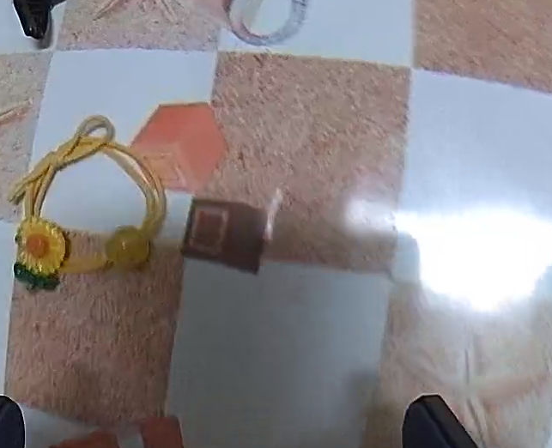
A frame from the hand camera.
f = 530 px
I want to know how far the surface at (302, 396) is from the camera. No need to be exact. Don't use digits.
six inches
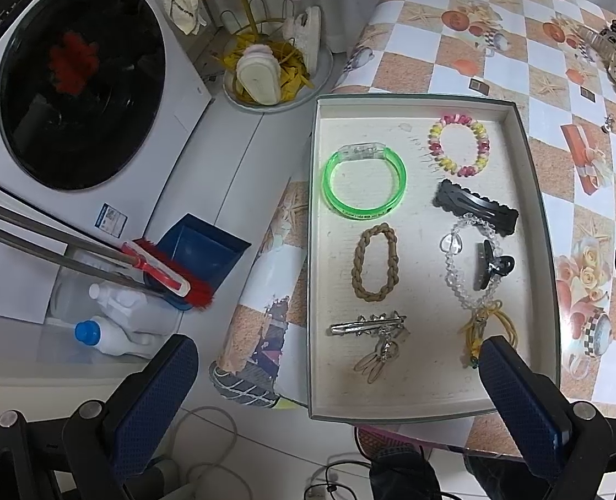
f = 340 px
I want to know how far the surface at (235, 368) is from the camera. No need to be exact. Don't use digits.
twelve inches
